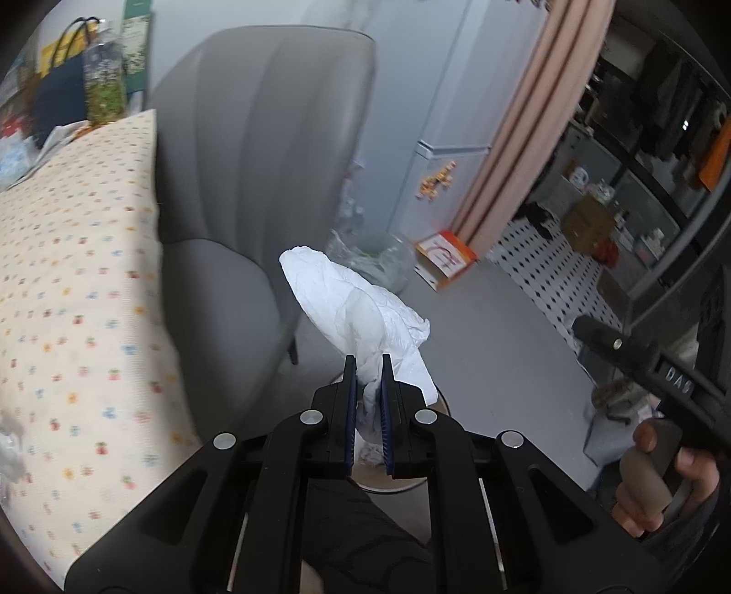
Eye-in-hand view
* **3D dist point (x=155, y=297) to point (x=493, y=311):** 130 cm
* **camera range to point (x=446, y=450):** 6 cm
* **point (x=215, y=373) depth:** 39 cm
* **farther from lens, point (x=493, y=311) or point (x=155, y=297):** point (x=493, y=311)
* **range to point (x=444, y=378):** 96 cm
* **point (x=243, y=197) distance from viewpoint:** 46 cm
